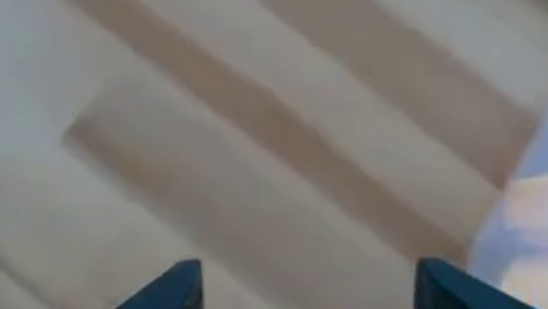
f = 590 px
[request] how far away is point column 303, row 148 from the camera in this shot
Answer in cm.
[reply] Approx. 22.1 centimetres
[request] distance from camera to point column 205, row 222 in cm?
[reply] Approx. 21.1 centimetres
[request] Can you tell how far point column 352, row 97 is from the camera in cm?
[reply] Approx. 22.7 centimetres
